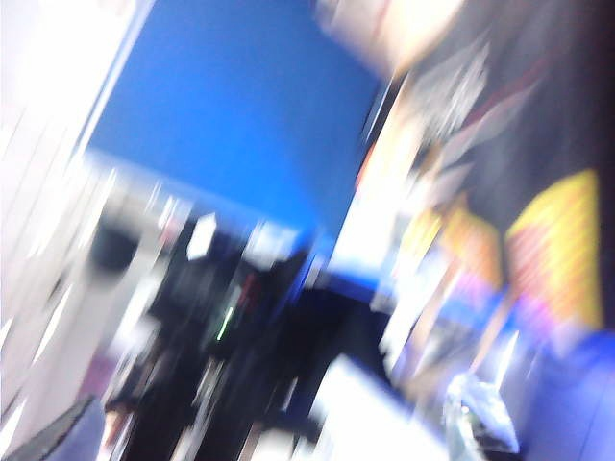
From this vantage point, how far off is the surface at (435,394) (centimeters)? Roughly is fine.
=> about 35cm
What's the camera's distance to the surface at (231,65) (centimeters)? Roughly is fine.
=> about 68cm
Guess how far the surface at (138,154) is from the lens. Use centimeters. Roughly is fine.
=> about 61cm
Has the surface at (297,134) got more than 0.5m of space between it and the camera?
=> yes
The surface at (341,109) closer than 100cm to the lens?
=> yes
